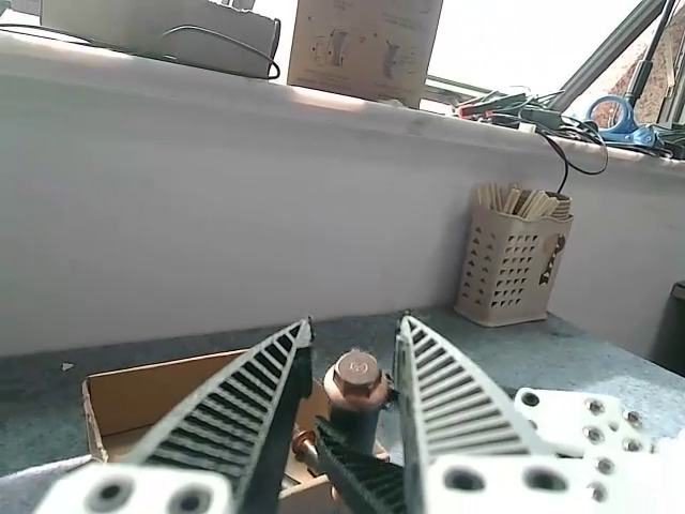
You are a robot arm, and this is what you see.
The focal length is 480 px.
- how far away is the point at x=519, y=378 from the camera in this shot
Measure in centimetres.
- Approx. 53.7 centimetres.
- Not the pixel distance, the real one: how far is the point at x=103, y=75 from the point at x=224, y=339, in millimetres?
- Approx. 275 millimetres.
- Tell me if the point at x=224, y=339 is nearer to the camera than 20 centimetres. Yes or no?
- No.
